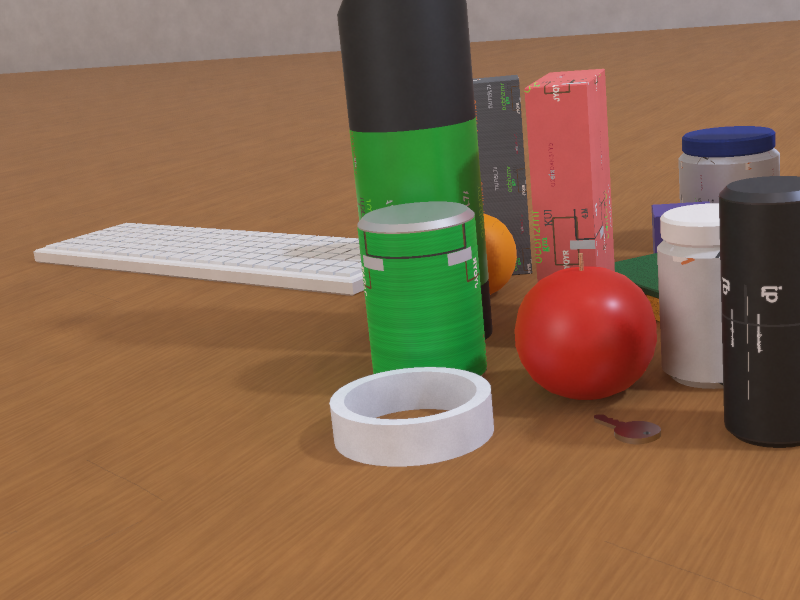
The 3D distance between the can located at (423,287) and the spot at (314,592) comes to 10 inches.
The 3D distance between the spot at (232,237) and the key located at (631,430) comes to 25 inches.
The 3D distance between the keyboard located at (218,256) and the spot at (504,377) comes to 17 inches.
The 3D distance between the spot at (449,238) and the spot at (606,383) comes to 5 inches.
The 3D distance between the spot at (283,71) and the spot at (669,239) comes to 125 inches.
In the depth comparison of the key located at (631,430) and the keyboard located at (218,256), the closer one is the key.
